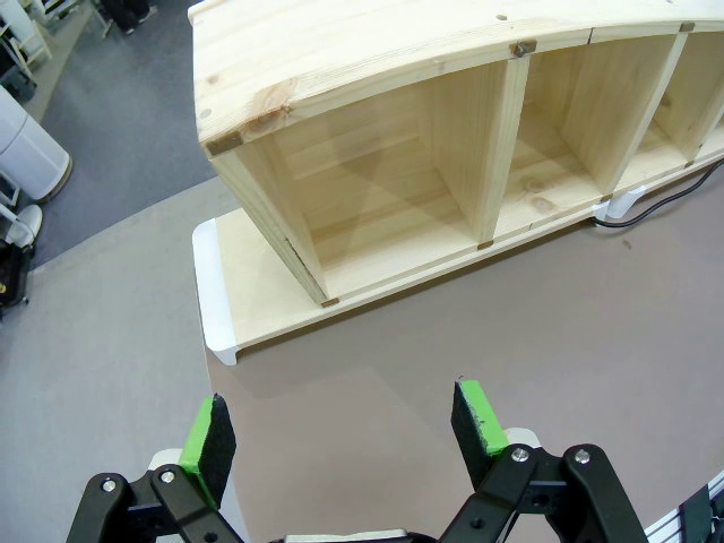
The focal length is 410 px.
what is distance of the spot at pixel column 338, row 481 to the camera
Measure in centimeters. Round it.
Somewhere near 44 centimeters.
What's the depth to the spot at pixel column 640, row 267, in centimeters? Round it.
Its depth is about 47 centimeters.
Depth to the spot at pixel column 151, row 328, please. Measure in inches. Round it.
It's 46 inches away.
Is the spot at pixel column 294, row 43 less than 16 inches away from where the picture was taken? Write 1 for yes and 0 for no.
1
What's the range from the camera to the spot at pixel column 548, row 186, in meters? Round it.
I'd say 0.47 meters.
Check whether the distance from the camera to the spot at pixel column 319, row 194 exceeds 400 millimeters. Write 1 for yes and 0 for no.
1
